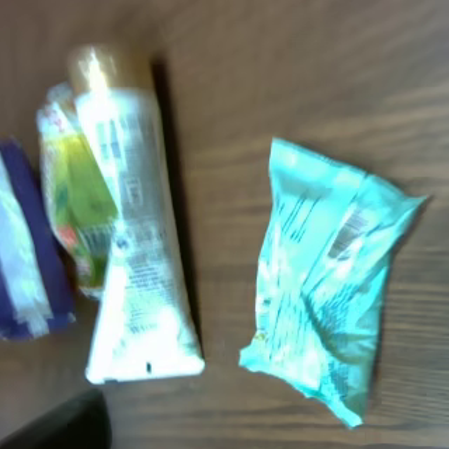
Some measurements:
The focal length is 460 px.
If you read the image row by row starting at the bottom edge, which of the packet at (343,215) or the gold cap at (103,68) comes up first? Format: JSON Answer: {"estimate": "the packet"}
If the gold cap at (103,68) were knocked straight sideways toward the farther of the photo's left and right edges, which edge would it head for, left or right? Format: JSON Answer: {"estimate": "right"}
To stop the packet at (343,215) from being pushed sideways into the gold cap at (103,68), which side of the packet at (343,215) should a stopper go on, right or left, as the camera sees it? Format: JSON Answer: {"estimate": "left"}
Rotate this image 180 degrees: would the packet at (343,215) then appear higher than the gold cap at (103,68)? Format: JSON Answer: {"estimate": "yes"}
